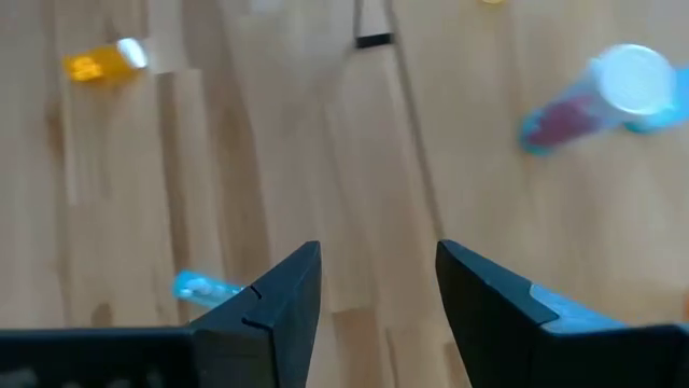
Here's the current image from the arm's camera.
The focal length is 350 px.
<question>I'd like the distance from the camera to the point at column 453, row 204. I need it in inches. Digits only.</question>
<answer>6.9</answer>
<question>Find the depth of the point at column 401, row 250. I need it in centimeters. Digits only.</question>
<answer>31.3</answer>
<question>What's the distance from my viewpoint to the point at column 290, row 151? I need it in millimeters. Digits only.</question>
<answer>323</answer>
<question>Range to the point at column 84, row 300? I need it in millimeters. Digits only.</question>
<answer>300</answer>
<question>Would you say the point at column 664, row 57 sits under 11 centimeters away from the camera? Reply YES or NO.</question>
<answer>NO</answer>
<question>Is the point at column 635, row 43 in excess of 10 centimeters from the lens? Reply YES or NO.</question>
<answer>YES</answer>
